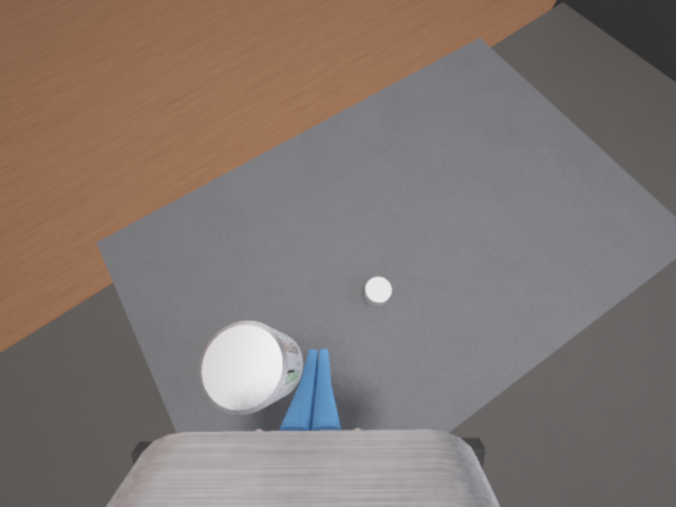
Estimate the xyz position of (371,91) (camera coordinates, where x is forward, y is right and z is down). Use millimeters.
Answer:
(1580, 162, -792)

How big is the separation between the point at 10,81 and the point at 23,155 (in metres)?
0.494

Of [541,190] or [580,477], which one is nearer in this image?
[580,477]

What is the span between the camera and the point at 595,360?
0.365m

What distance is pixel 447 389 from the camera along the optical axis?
0.358m

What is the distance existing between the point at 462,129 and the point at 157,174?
4.616 ft

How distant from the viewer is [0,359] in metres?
0.379

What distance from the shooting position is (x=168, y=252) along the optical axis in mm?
416

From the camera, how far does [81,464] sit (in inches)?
13.49

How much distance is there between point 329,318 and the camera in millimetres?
385

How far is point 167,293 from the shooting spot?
39.9 cm

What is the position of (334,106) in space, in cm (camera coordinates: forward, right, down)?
(155.6, -1.8, -70.8)

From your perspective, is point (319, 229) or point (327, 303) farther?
point (319, 229)

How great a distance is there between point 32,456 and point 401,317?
1.405 feet

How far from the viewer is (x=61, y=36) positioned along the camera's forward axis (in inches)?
68.72

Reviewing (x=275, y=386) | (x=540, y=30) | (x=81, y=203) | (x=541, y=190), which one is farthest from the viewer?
(x=81, y=203)

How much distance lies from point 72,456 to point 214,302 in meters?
0.212
